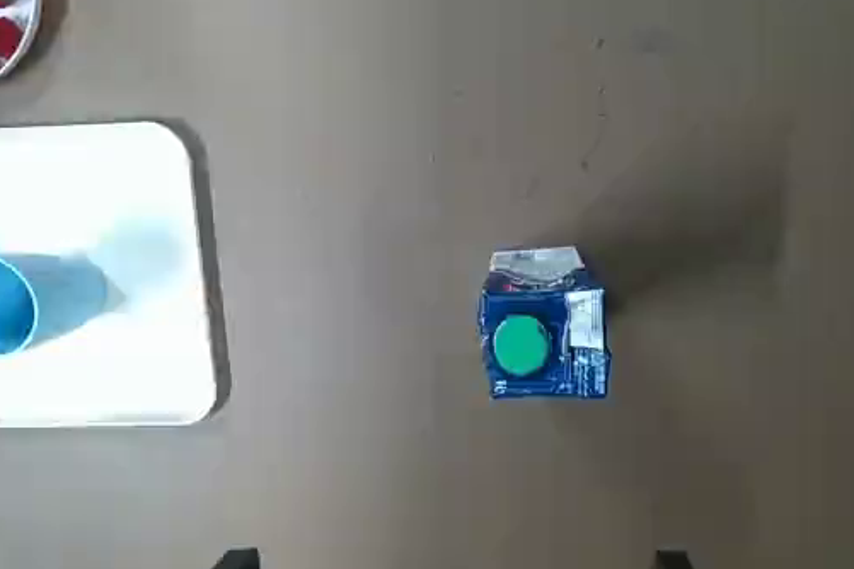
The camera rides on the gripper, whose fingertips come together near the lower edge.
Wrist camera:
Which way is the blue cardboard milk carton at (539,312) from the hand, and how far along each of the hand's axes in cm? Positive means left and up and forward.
[-3.2, 3.7, 23.7]

